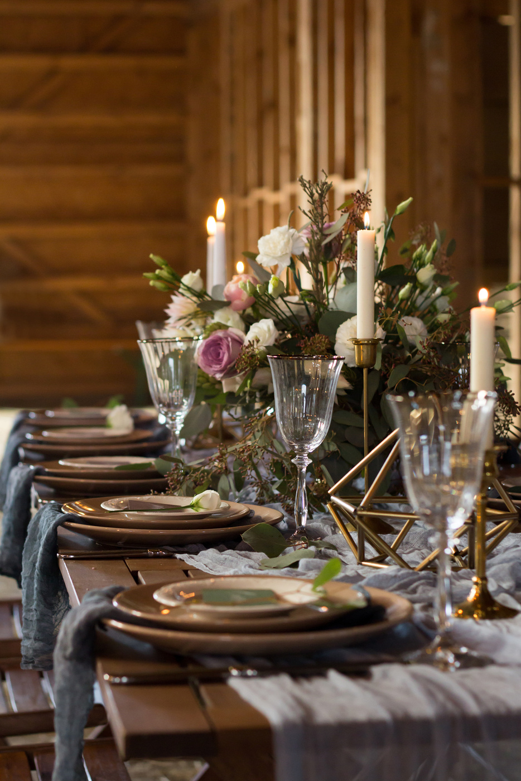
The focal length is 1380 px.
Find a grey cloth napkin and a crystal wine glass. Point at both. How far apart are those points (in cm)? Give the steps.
Grey cloth napkin: at (42, 588), depth: about 169.2 cm
Crystal wine glass: at (443, 486), depth: about 127.3 cm
Gap in the image plane: about 46.0 cm
Depth gap = 169.2 - 127.3 = 41.9 cm
Distance = sqrt(gap in the image plane^2 + depth gap^2) = sqrt(46.0^2 + 41.9^2) = 62.2 cm
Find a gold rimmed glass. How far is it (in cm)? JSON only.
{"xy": [304, 413], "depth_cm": 164.4}
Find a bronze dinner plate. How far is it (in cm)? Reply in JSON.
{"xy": [272, 639], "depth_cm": 123.8}
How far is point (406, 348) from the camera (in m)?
1.860
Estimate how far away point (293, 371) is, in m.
1.630
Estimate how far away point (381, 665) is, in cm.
123.8
